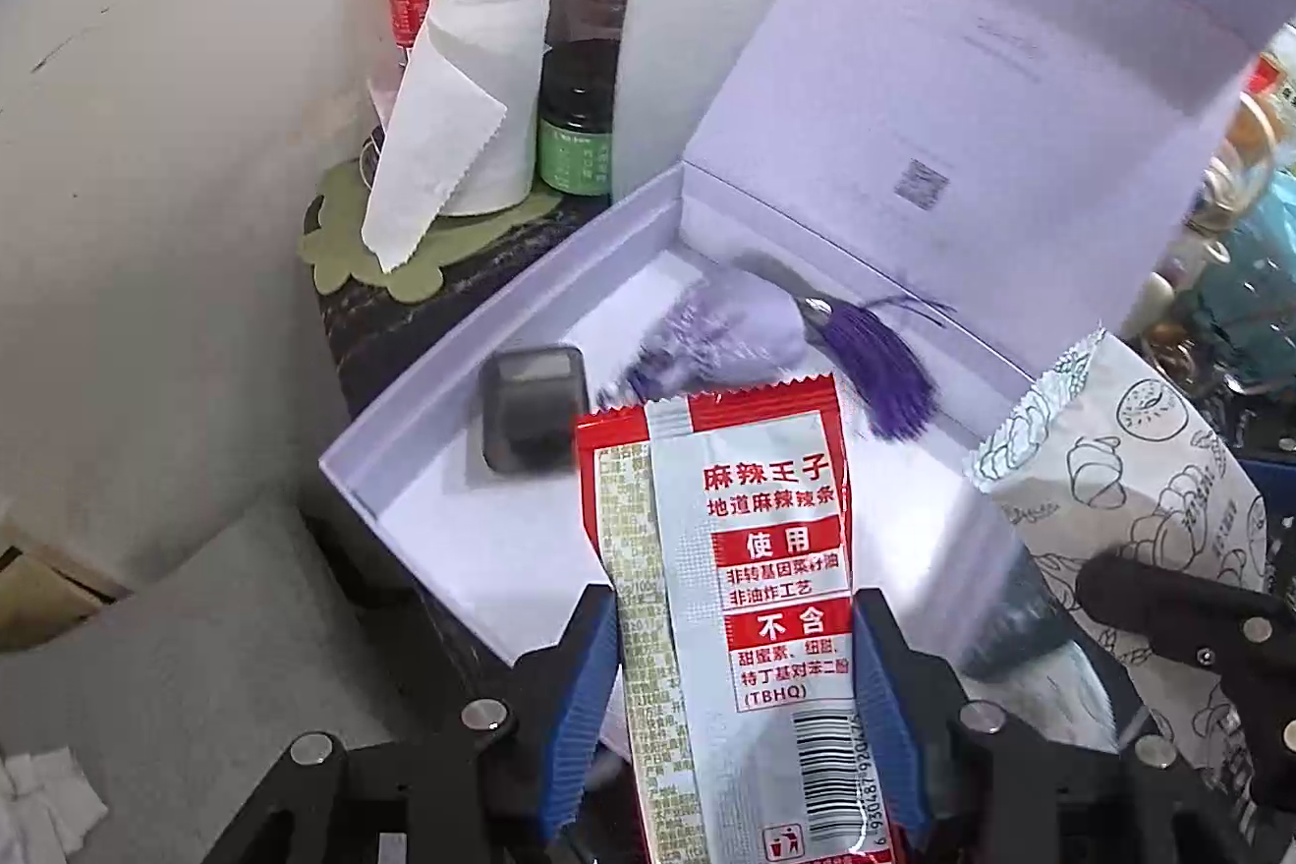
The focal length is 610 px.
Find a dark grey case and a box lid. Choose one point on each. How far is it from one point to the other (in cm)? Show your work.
Dark grey case: pixel (532, 409), depth ≈ 25.5 cm
Box lid: pixel (986, 93), depth ≈ 25.1 cm
Offset across the image ≈ 26.9 cm
Depth offset = 25.5 - 25.1 = 0.4 cm
Straight-line distance = sqrt(offset across the image^2 + depth offset^2) = sqrt(26.9^2 + 0.4^2) = 26.9 cm
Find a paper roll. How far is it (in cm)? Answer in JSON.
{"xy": [457, 106], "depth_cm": 25.7}
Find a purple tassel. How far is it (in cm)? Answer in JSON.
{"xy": [886, 374], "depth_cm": 31.7}
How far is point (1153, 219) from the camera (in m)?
0.238
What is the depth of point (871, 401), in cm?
32.2
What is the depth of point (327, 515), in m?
0.660
